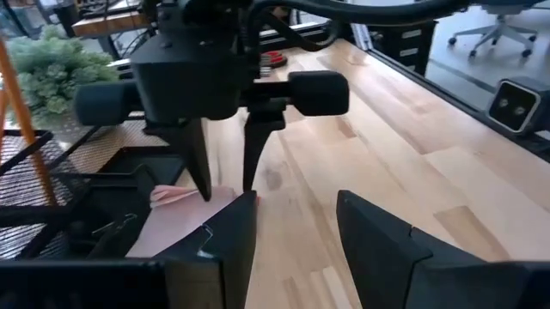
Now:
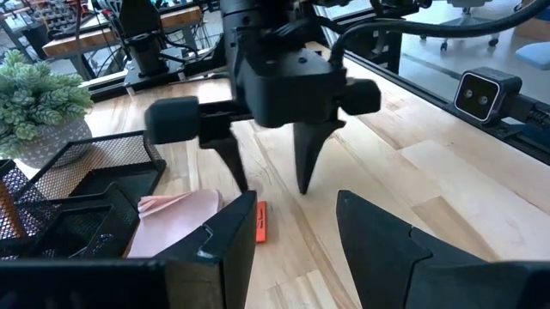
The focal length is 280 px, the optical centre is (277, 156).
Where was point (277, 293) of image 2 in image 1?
[291, 286]
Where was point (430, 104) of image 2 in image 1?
[460, 111]
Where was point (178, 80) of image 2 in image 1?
hidden
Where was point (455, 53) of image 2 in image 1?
[484, 62]
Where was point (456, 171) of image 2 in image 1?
[483, 181]
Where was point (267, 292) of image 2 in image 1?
[281, 283]
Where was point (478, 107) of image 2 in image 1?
[512, 118]
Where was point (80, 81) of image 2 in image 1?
[109, 60]
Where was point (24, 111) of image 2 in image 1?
[56, 85]
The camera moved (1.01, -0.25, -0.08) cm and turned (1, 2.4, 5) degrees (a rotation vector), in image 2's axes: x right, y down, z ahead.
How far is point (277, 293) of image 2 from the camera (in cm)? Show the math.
Match in image 1: (291, 286)
Lens distortion: small
Corrected for the turn = (291, 286) rotated by (-1, -2.4, -5) degrees = (291, 290)
Shift in x = 291 − 277 = 14 px
Pixels from centre = 291 − 277 = 14 px
Depth = (focal length × move right − pixels from centre × move ahead) ÷ shift = (280 × 1.01 − 14 × (-0.08)) ÷ 14 = (282.8 − (-1.12)) ÷ 14 = 283.92 ÷ 14 = 20.3 cm
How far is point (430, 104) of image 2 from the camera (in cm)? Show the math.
Match in image 1: (460, 111)
Lens distortion: small
Corrected for the turn = (460, 111) rotated by (-1, -2.4, -5) degrees = (439, 102)
Shift in x = 439 − 430 = 9 px, too small to triangulate
Depth by eye ≈ 36.0 cm
